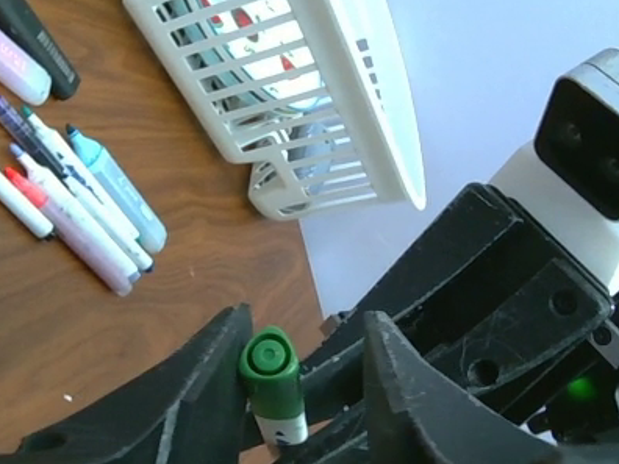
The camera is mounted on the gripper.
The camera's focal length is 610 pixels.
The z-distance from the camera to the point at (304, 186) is 0.57 m.
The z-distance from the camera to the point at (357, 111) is 0.48 m.
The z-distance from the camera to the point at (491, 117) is 0.72 m.
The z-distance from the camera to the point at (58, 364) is 0.33 m.
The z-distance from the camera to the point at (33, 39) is 0.35 m.
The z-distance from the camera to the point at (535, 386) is 0.21 m.
